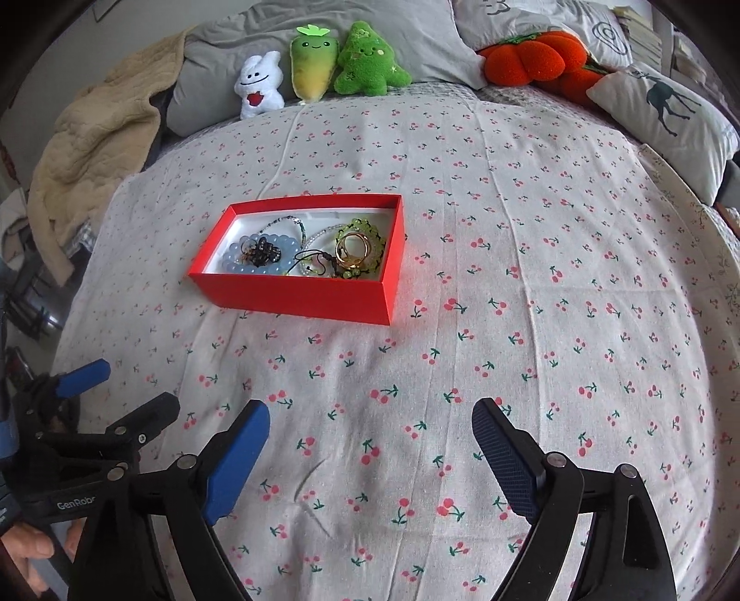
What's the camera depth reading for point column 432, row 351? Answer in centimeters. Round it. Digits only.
20
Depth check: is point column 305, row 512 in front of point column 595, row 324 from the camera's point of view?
Yes.
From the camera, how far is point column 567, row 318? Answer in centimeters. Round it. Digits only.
20
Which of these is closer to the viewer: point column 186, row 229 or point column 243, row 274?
point column 243, row 274
